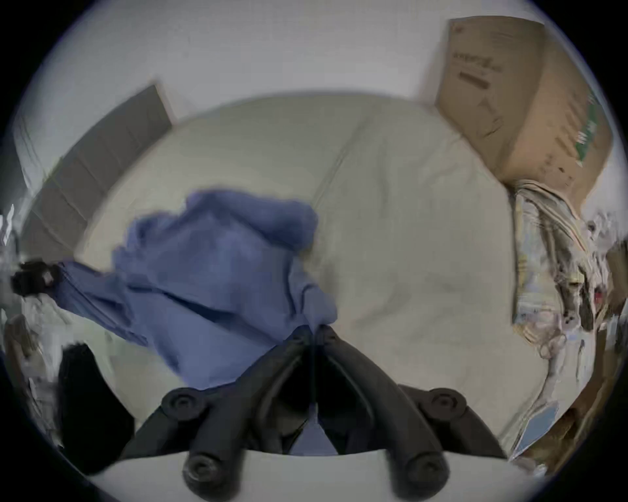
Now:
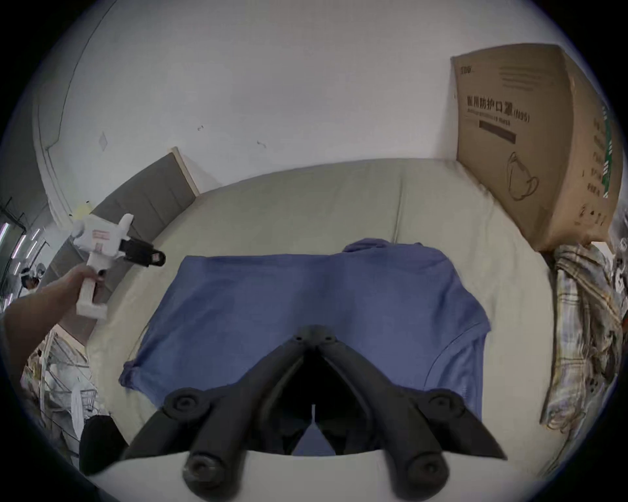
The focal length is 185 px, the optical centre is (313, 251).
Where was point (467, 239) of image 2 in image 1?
[426, 144]
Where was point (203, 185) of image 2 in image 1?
[181, 111]
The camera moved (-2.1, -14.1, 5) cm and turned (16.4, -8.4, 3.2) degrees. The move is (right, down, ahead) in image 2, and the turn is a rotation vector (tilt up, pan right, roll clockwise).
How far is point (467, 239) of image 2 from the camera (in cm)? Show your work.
Same point in image 1: (426, 144)
Lens distortion: too large to triangulate
Estimated depth ~ 30.3 cm
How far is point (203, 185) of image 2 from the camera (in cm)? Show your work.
Same point in image 1: (181, 111)
Lens distortion: too large to triangulate
Estimated depth ~ 104.0 cm
